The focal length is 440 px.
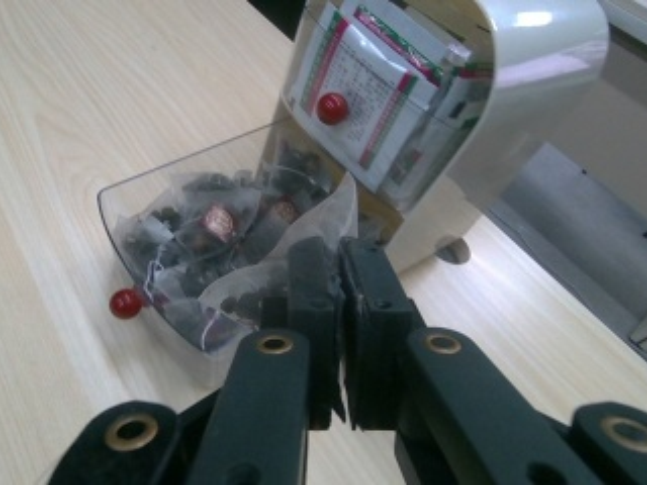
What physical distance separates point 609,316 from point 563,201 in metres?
0.60

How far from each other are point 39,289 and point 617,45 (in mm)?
1483

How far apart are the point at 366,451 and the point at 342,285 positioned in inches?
8.27

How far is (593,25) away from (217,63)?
1.213 feet

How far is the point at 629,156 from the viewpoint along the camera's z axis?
1.34m

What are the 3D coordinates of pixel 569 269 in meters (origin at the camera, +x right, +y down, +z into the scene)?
(0.911, 0.102, 1.703)

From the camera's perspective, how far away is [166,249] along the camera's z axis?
0.860ft

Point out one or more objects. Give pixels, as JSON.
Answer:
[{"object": "tea bag", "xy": [267, 267]}]

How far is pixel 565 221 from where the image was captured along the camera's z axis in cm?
189.9

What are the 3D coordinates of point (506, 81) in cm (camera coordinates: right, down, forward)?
(8.2, -7.3, 20.4)

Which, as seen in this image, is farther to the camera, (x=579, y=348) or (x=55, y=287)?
(x=579, y=348)

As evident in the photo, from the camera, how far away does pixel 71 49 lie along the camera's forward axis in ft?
1.39

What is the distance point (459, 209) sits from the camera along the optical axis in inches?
12.50

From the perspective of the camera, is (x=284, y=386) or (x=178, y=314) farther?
(x=178, y=314)

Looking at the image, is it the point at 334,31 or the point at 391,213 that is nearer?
the point at 334,31

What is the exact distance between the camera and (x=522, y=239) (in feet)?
5.67

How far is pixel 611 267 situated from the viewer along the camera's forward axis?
179.6cm

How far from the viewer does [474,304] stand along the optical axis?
0.38m
